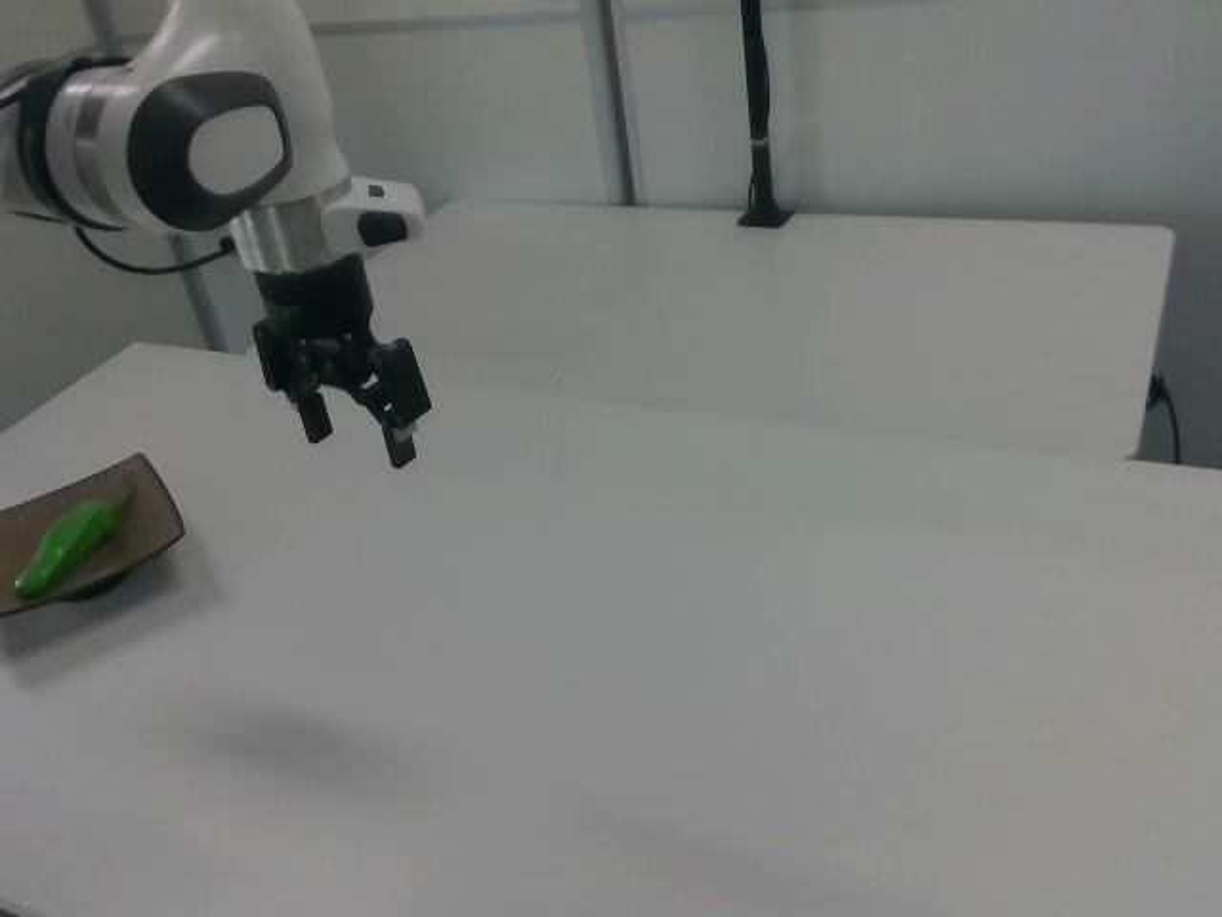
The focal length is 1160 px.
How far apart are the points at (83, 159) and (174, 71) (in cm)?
7.3
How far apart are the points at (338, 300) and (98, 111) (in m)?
0.200
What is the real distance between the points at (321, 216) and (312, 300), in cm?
6.2
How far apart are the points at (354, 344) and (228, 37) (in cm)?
22.2
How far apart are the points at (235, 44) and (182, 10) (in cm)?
3.7
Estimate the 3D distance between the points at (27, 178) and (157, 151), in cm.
10.8
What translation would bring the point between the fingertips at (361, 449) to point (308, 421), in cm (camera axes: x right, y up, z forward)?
-4.3, 2.3, 0.6
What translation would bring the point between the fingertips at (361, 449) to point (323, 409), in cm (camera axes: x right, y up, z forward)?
-3.4, 3.2, 1.7
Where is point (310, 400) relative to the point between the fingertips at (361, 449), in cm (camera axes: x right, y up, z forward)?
-4.1, 3.9, 0.4
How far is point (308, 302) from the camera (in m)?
0.800
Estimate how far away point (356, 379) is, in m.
0.847
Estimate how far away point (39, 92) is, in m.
0.690
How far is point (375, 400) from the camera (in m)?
0.846
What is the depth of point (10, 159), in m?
0.693
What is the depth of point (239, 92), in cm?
68.5
